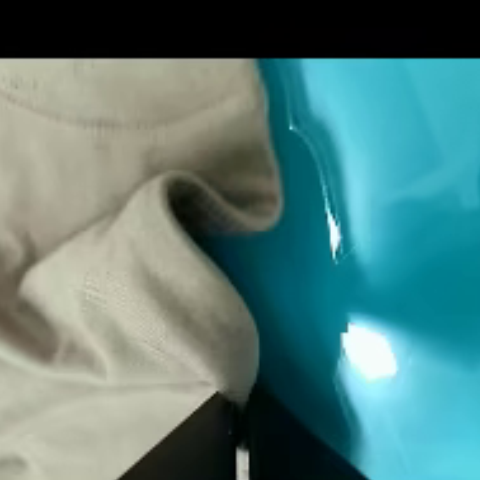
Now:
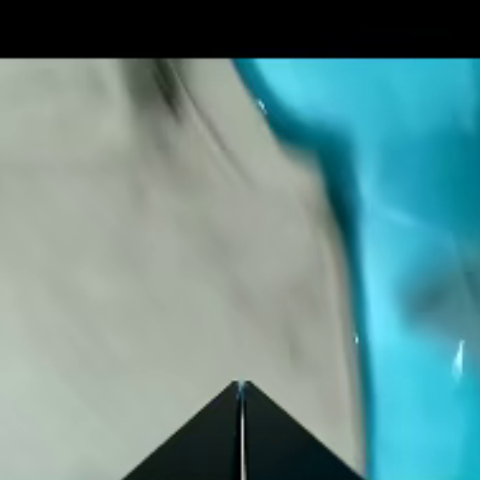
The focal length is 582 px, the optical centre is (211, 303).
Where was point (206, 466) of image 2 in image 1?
on the gripper
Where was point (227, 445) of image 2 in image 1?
on the gripper
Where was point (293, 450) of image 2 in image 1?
on the gripper
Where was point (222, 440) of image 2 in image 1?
on the gripper
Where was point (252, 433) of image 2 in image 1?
on the gripper
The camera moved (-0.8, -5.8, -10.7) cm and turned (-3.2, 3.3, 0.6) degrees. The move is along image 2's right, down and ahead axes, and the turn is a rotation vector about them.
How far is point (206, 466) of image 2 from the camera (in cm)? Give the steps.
Same point in image 1: it moves with the camera, so can't triangulate
Estimated depth ≈ 11.2 cm
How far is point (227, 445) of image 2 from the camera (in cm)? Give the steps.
Same point in image 1: it moves with the camera, so can't triangulate
Estimated depth ≈ 12.3 cm
